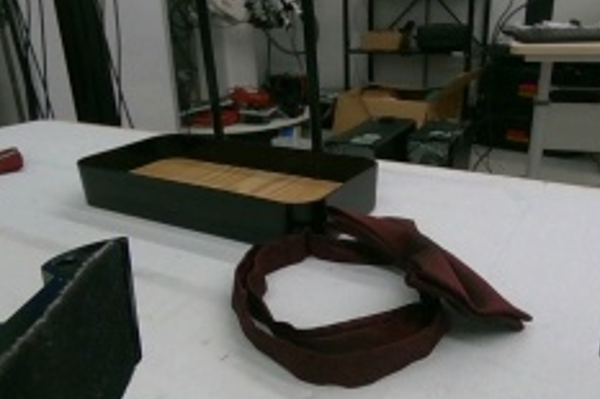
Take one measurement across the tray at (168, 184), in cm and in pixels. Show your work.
True size ≈ 20.0 cm
Edge pixels: (80, 170), (371, 208)
Size in the image = √((371 − 80)² + (208 − 170)²) = 293 px
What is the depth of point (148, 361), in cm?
22.5
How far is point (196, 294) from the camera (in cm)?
27.4
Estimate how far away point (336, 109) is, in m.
2.884
